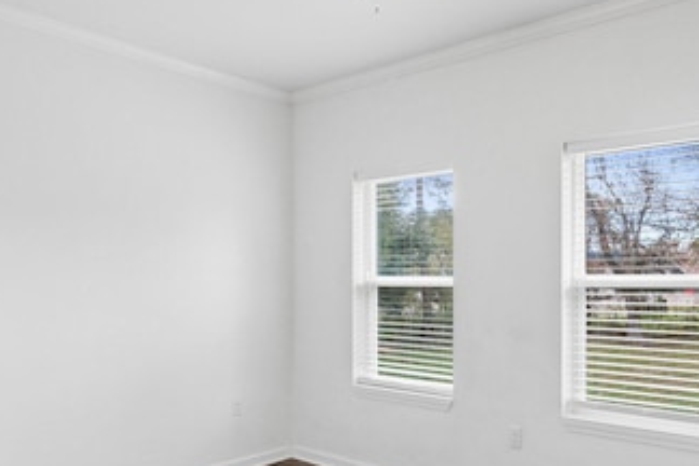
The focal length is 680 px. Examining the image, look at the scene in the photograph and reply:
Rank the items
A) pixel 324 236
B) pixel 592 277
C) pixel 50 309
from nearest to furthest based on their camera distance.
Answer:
1. pixel 592 277
2. pixel 50 309
3. pixel 324 236

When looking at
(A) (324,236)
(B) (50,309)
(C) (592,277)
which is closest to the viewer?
(C) (592,277)

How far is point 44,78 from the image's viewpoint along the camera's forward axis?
4023 millimetres

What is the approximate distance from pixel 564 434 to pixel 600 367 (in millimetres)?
398

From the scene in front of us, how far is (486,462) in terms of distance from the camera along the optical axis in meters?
3.67

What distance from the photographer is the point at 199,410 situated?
449cm

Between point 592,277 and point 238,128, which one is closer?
point 592,277

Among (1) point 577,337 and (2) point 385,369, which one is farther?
(2) point 385,369

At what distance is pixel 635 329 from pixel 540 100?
130 centimetres

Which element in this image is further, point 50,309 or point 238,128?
point 238,128

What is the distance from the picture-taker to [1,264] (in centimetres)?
382

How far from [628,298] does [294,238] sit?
103 inches

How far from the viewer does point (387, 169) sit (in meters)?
4.40

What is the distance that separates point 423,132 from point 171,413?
2.32 metres

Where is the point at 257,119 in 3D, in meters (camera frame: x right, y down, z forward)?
(-0.59, -0.77, 4.96)

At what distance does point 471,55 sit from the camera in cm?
389

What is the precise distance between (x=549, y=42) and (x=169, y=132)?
7.77 ft

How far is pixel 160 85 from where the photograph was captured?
4.48 meters

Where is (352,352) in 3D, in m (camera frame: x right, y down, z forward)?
(0.04, 0.81, 4.56)

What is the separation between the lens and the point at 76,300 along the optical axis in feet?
13.3

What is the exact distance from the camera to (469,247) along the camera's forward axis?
12.7 feet

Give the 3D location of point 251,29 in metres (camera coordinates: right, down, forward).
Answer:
(-0.50, -1.09, 3.94)

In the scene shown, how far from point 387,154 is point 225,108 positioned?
1154mm
